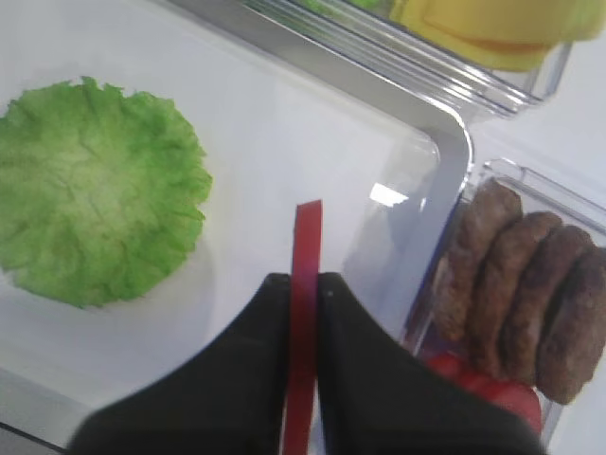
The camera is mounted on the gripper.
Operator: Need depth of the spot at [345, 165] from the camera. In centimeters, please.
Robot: 28.4 cm.
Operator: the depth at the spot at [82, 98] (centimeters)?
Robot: 24.4 cm.
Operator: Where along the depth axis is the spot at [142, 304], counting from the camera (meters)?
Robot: 0.265 m.
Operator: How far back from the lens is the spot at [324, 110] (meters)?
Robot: 0.284 m.
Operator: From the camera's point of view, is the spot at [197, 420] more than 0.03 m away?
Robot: Yes.
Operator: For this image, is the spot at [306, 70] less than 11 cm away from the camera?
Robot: No.
